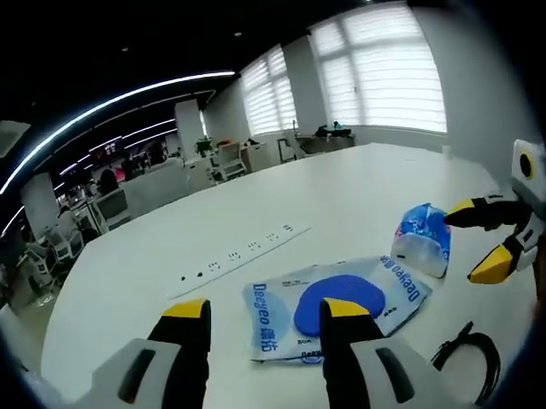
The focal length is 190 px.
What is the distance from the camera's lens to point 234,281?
26.5 cm

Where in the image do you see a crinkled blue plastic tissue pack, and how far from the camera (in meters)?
[422, 250], 0.197 meters

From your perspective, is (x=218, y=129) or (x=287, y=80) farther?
(x=218, y=129)

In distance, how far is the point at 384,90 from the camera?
1560 mm

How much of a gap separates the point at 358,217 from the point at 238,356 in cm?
35.0

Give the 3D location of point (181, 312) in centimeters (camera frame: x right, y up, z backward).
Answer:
(-4.9, -5.7, -7.8)

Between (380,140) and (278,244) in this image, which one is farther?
(380,140)

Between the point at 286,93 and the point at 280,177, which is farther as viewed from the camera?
the point at 286,93

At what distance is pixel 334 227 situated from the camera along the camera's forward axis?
14.17 inches

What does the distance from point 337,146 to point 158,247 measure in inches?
85.73

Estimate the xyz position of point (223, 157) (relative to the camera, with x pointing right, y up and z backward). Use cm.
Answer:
(-76.4, 74.2, -275.8)

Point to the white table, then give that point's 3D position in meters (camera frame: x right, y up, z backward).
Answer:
(169, 248), at (-0.251, -0.103, -0.389)

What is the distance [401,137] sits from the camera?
5.289ft

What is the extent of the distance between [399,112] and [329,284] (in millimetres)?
2221

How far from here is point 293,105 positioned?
9.760 feet

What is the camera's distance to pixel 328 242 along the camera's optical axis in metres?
0.316

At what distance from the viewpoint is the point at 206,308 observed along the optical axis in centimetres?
8.8

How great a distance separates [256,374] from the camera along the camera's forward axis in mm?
126

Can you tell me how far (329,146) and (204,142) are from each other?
89.76 inches
